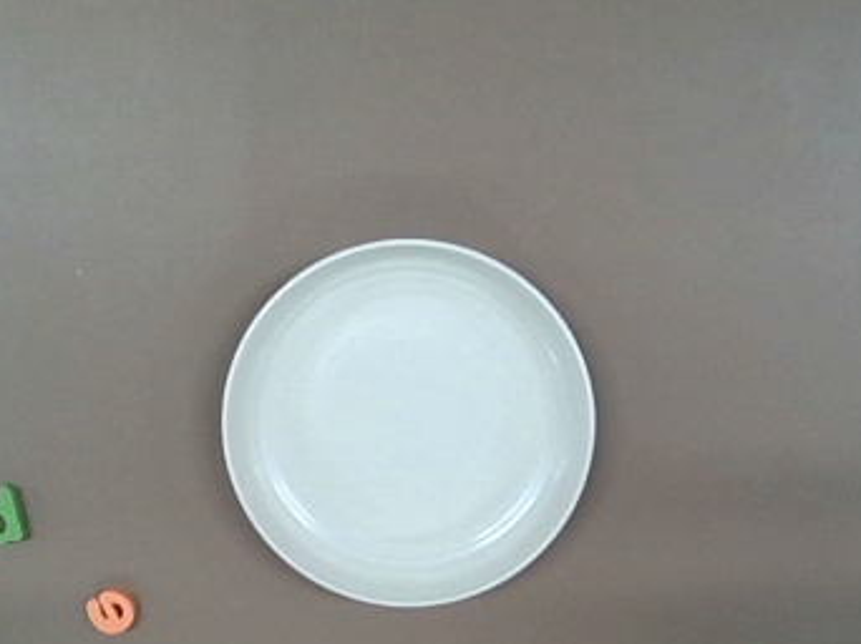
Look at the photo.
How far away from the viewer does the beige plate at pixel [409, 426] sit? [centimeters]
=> 53.9 cm
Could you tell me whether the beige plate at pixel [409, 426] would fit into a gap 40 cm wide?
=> Yes
